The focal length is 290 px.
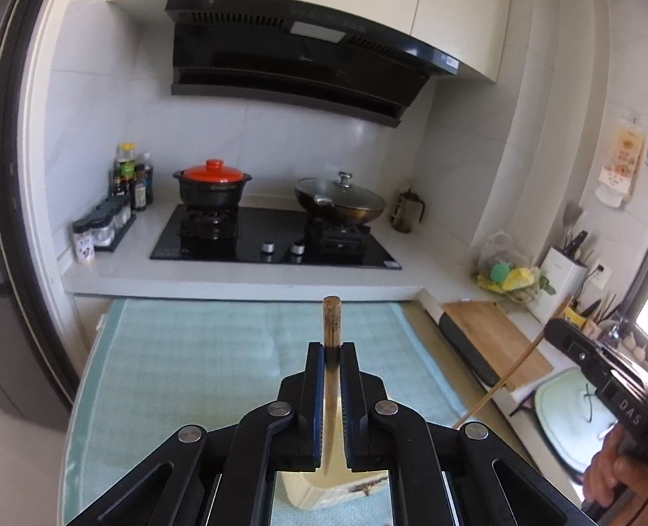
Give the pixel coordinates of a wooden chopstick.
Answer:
[331, 323]

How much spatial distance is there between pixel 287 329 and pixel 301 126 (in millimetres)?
796

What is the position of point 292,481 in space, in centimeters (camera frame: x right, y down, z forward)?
(-4.2, 27.8, 29.4)

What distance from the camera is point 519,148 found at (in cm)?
77.1

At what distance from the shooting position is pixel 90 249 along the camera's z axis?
22.38 inches

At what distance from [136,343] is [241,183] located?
0.535m

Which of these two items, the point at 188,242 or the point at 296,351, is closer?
the point at 296,351

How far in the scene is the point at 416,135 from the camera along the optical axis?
1.175 m

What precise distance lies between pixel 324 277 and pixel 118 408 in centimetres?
57.4

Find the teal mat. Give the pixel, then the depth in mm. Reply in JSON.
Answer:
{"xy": [190, 366], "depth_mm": 487}

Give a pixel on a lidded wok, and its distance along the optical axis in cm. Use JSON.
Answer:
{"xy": [341, 201], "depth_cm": 83.7}

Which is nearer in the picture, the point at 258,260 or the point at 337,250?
the point at 258,260

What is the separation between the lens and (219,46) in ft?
2.193

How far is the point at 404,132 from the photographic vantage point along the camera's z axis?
115.8 cm

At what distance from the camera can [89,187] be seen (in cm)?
63.3

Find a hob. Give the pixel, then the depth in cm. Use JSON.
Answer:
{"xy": [275, 243], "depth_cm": 86.6}

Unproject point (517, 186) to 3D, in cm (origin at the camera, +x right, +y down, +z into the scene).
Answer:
(69.2, -28.4, 85.1)

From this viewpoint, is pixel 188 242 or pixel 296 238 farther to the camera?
pixel 296 238

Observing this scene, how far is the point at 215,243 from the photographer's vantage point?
788mm

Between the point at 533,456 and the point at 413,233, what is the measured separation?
1.012m

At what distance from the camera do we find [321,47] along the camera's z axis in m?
0.738

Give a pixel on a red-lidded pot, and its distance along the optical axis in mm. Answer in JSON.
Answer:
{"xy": [211, 187], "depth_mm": 754}
